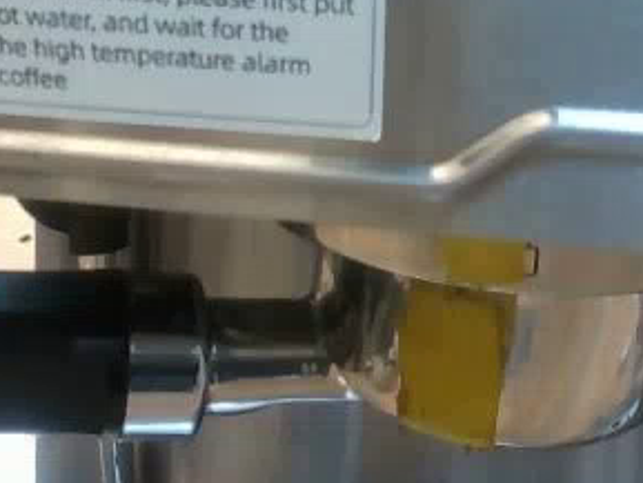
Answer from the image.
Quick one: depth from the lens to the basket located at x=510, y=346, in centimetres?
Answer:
Approx. 19.7 centimetres
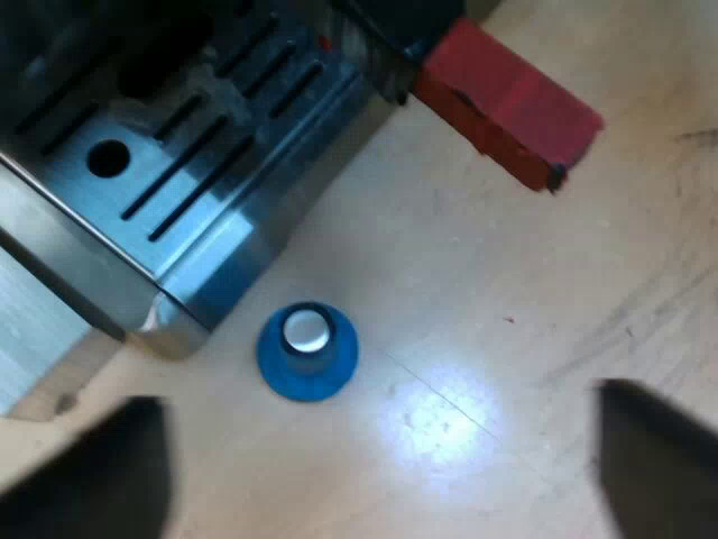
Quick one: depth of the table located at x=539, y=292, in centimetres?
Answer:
Approx. 36.6 centimetres
